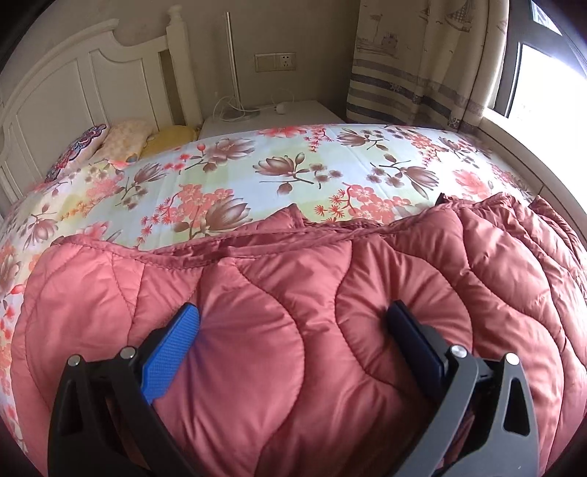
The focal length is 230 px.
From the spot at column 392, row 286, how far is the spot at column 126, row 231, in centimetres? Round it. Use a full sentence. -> The direct distance between the spot at column 392, row 286 and the spot at column 126, row 231 works out to 26cm.
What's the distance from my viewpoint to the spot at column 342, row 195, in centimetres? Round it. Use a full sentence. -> From where the picture was taken, the spot at column 342, row 195 is about 23cm away.
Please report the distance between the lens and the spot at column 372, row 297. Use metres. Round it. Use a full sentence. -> The camera is separated from the spot at column 372, row 297 by 0.11m.
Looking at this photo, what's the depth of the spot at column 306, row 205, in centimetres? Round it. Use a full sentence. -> The spot at column 306, row 205 has a depth from the camera of 22cm.
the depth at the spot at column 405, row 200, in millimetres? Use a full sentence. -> Seen from the camera, the spot at column 405, row 200 lies at a depth of 222mm.
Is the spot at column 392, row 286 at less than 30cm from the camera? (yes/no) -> Yes
